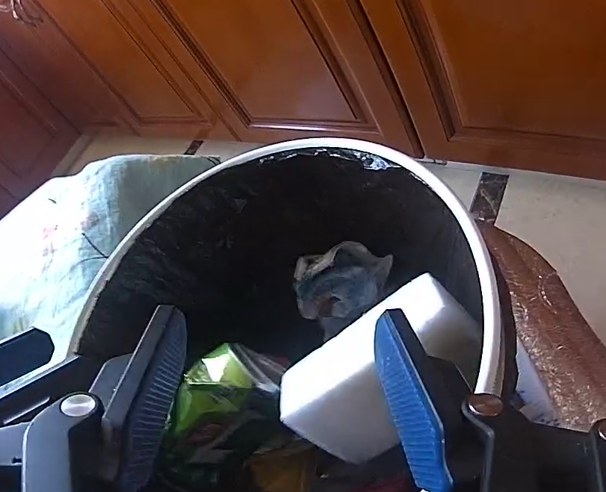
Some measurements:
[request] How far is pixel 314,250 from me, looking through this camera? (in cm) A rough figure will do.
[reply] 27 centimeters.
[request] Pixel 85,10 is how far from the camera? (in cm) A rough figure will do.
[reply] 84 centimeters.
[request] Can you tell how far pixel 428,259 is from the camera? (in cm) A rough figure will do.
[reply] 22 centimeters.
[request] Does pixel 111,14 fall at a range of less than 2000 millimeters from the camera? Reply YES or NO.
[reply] YES.
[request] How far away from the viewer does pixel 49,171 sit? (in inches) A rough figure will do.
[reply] 59 inches.
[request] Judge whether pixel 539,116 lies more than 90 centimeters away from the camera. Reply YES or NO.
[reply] NO.
